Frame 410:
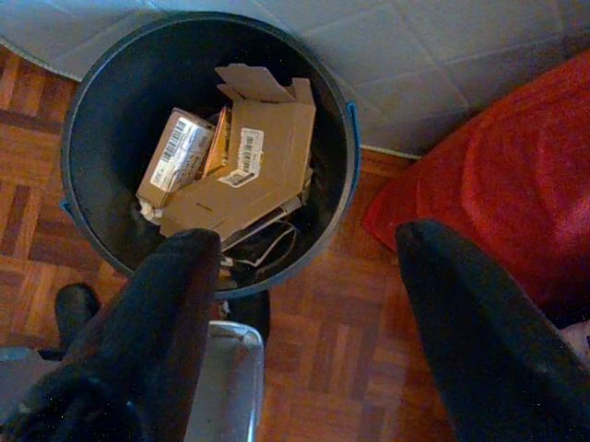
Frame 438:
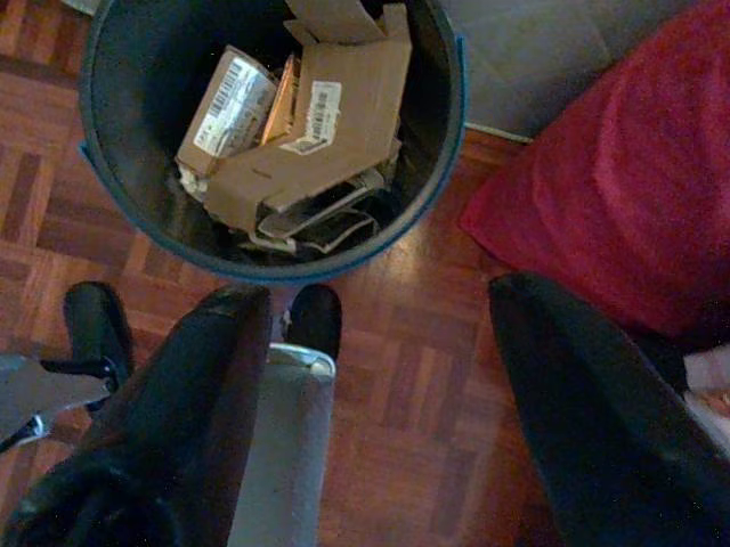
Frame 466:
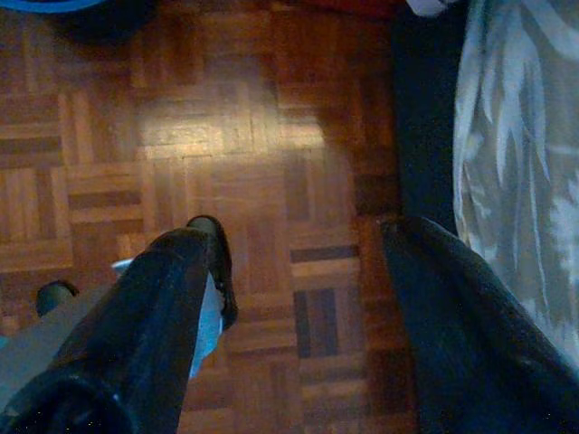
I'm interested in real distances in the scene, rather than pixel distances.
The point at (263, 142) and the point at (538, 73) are 0.42 m apart.
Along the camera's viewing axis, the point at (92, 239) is 0.65 m out.
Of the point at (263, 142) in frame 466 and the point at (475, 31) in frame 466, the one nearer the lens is the point at (475, 31) in frame 466.
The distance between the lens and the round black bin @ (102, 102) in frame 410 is 0.41 m.
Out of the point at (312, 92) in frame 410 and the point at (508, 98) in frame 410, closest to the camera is the point at (508, 98) in frame 410.
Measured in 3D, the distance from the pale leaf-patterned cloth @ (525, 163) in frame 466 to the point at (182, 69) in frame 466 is 0.54 m.
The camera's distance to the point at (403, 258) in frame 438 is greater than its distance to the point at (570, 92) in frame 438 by 0.15 m.
